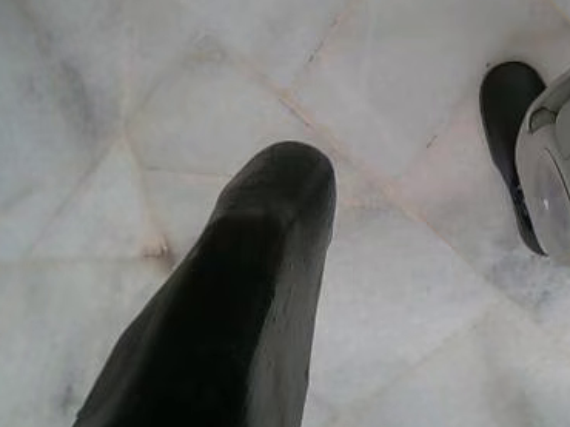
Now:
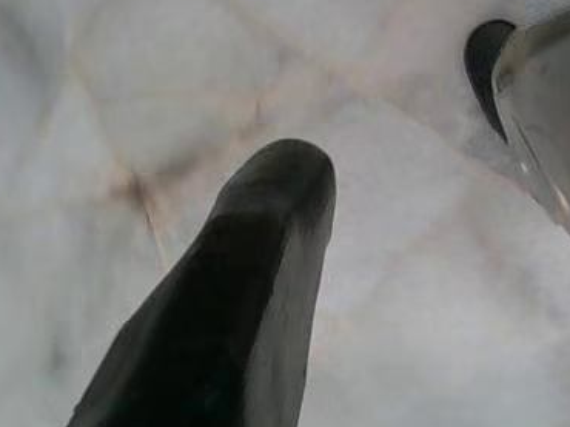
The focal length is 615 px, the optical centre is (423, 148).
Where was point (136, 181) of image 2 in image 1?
[168, 246]
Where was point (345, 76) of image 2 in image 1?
[385, 187]
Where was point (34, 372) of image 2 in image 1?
[38, 407]
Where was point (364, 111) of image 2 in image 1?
[397, 223]
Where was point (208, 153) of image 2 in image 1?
hidden
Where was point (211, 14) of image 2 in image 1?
[266, 107]
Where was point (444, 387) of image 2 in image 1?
out of view
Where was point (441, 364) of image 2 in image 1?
out of view
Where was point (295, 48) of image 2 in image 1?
[341, 152]
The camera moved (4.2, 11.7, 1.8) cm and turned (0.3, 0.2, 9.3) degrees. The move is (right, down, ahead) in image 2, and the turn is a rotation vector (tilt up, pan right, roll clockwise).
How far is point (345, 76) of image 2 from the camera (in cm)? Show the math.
Match in image 1: (385, 187)
Lens distortion: small
With the camera's turn undone = (385, 187) rotated by (-0.3, -0.2, -9.3) degrees = (390, 196)
Parallax in y = 196 - 76 = 120 px
Pixels from centre = 196 - 148 = 48 px
Depth = (focal length · move down - pixels from centre · move ahead) / parallax = (615 · 11.7 - 48 · 1.8) / 120 = (7195.5 - 86.4) / 120 = 7109.1 / 120 = 59.2 cm
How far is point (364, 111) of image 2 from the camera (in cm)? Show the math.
Match in image 1: (397, 223)
Lens distortion: small
With the camera's turn undone = (397, 223) rotated by (-0.3, -0.2, -9.3) degrees = (408, 230)
Parallax in y = 230 - 111 = 119 px
Pixels from centre = 230 - 148 = 82 px
Depth = (focal length · move down - pixels from centre · move ahead) / parallax = (615 · 11.7 - 82 · 1.8) / 119 = (7195.5 - 147.6) / 119 = 7047.9 / 119 = 59.2 cm
